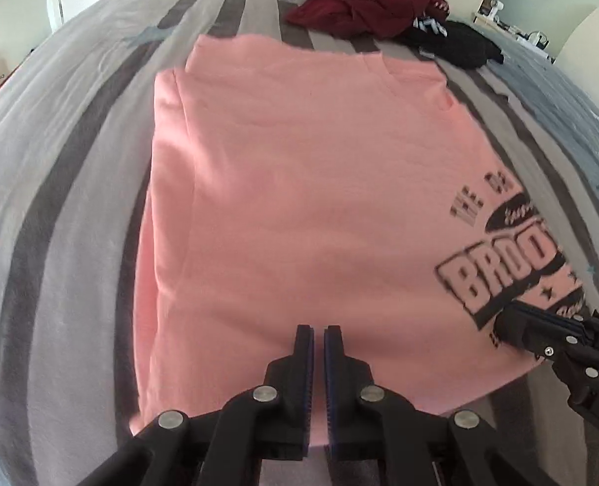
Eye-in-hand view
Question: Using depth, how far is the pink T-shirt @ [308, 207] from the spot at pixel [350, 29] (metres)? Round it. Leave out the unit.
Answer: 0.36

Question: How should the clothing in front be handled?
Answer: Pinch the fabric gently at an edge and lift it slowly so it doesn't bunch up.

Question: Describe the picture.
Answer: A pink shirt with dark lettering lies partly folded on a grey striped bedspread, with black gripper fingers in front and dark red and black fabric behind.

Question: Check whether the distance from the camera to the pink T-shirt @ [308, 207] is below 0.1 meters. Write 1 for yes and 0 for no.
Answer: 0

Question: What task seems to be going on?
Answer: folding a shirt

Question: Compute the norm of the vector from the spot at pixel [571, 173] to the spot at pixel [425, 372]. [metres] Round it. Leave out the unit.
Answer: 0.40

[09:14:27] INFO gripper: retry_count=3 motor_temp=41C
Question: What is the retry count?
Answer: 3 retries

